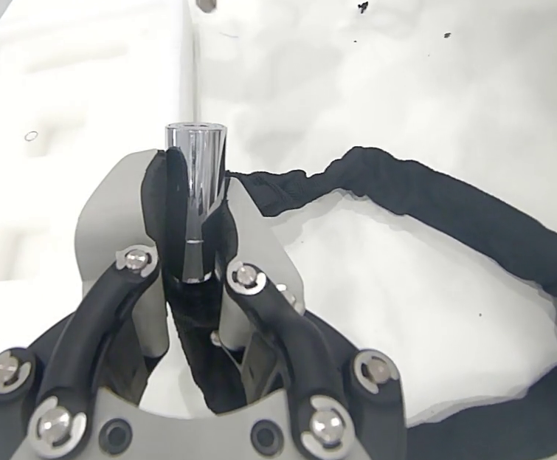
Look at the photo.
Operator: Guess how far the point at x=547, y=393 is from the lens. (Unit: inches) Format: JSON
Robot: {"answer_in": 7.2}
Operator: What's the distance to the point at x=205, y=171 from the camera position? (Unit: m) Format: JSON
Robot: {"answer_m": 0.106}
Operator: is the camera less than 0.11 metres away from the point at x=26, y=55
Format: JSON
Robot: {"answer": false}
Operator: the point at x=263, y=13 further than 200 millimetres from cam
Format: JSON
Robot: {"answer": true}
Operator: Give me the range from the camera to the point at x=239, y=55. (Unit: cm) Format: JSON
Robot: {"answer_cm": 29.7}
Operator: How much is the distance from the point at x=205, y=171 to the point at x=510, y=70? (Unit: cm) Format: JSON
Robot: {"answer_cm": 27.8}
